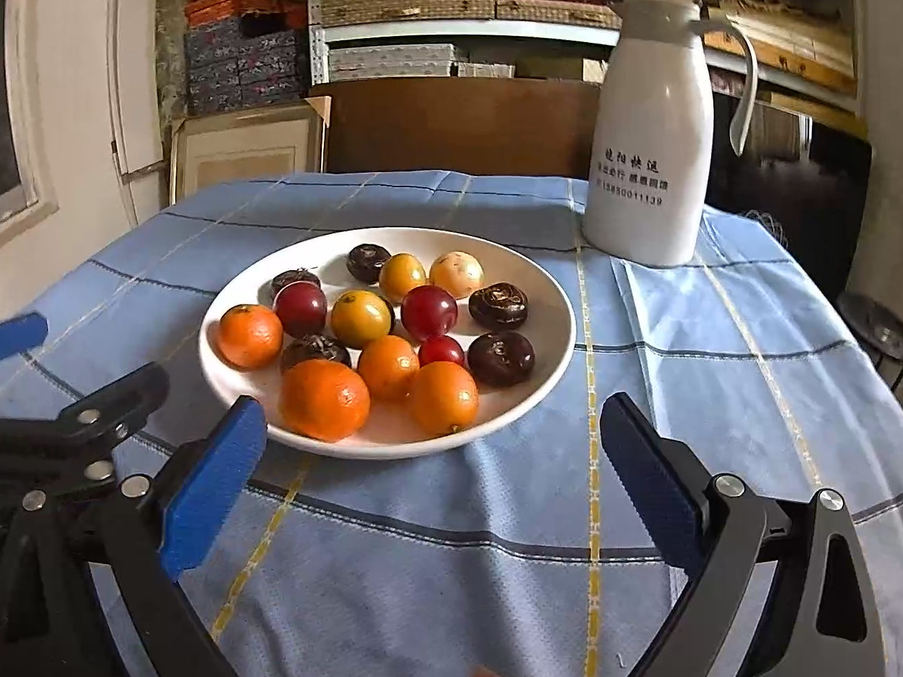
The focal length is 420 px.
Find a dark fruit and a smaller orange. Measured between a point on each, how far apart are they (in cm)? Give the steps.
Dark fruit: at (501, 358), depth ≈ 24.6 cm
Smaller orange: at (388, 365), depth ≈ 22.9 cm
Offset in the image plane ≈ 6.5 cm
Depth offset = 24.6 − 22.9 = 1.7 cm
Straight-line distance = √(offset in the image plane² + depth offset²) = √(6.5² + 1.7²) = 6.7 cm
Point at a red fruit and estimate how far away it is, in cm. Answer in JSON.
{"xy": [297, 303], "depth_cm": 27.6}
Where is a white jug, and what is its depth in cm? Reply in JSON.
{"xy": [653, 128], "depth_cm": 35.4}
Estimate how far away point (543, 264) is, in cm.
41.2
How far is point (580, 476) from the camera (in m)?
0.198
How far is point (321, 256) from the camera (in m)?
0.369
